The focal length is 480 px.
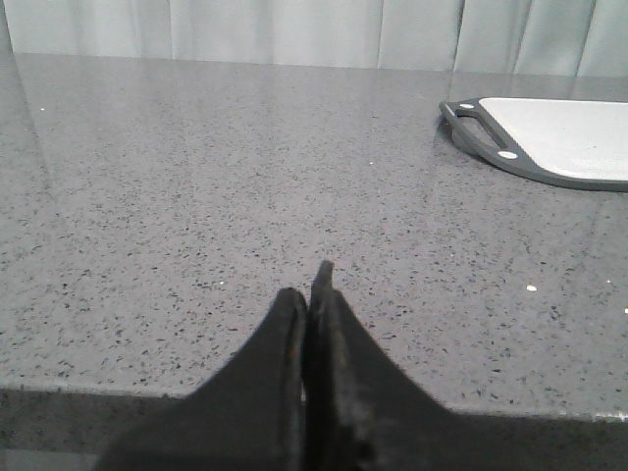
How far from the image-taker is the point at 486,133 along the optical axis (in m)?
0.471

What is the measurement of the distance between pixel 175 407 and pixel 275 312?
45mm

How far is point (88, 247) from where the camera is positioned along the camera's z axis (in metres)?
0.270

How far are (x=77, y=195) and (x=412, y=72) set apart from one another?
0.545m

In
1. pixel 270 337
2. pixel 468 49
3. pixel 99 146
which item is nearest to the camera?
pixel 270 337

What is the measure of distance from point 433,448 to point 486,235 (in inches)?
10.04

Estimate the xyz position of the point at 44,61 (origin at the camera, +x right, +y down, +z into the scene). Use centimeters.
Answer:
(-39.5, -22.3, 70.9)

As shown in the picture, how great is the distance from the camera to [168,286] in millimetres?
241

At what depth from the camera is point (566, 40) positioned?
725mm

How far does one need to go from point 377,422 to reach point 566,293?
0.218 metres

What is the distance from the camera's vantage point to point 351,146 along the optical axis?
432 millimetres

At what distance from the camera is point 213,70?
700mm

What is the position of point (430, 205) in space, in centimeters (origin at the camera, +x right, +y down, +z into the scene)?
(7.9, -0.6, 33.1)

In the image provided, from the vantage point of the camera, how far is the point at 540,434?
18.0cm

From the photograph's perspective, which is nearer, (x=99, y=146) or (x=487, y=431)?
(x=487, y=431)

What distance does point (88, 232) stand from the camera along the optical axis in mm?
285

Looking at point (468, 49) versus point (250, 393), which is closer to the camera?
point (250, 393)

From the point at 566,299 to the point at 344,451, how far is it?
8.36 inches

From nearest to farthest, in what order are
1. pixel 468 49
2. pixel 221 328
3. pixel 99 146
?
1. pixel 221 328
2. pixel 99 146
3. pixel 468 49

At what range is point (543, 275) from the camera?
26.0cm

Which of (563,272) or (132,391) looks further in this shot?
(563,272)

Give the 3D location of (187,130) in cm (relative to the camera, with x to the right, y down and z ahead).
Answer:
(-12.0, -7.8, 45.6)

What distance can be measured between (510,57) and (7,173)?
26.56 inches
